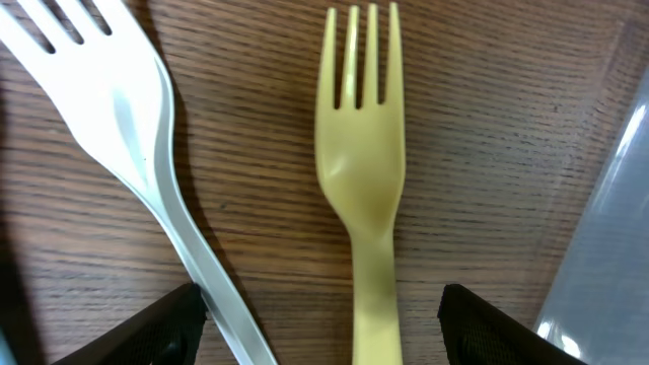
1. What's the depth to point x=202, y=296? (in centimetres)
It's 9.9 centimetres away.
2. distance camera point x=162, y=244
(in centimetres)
Depth: 9.3 centimetres.
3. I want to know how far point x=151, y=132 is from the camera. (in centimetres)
About 8.2 centimetres from the camera.
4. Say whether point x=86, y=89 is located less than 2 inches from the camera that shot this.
No
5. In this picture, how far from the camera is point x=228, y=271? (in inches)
Roughly 3.9 inches from the viewpoint.
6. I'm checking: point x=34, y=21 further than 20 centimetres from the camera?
No
